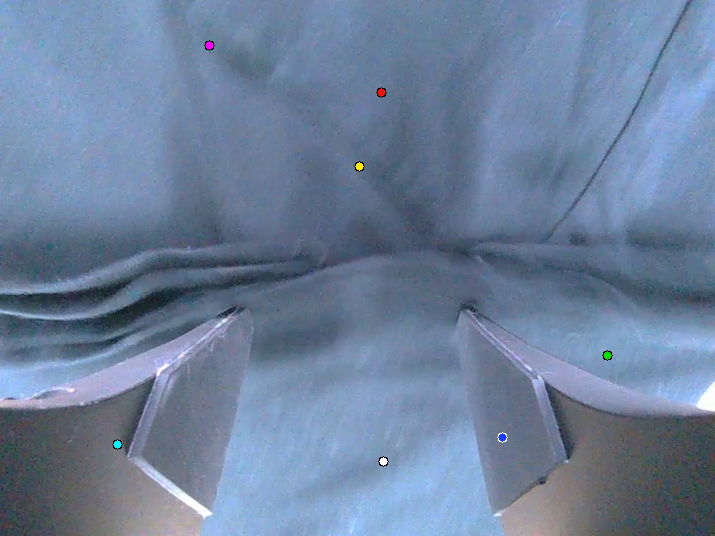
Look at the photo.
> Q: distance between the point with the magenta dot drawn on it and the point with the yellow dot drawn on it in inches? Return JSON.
{"answer_in": 2.4}
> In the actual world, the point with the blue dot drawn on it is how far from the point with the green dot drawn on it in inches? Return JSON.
{"answer_in": 3.4}
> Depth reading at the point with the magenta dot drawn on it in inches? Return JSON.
{"answer_in": 5.3}
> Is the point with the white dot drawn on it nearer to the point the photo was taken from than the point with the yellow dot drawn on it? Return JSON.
{"answer": false}
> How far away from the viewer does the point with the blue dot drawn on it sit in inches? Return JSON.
{"answer_in": 4.1}
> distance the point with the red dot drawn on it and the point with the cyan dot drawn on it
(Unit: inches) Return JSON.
{"answer_in": 4.7}
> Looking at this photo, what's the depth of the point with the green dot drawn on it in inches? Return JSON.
{"answer_in": 6.6}
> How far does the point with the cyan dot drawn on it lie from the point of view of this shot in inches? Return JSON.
{"answer_in": 2.8}
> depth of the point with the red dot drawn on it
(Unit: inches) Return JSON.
{"answer_in": 5.5}
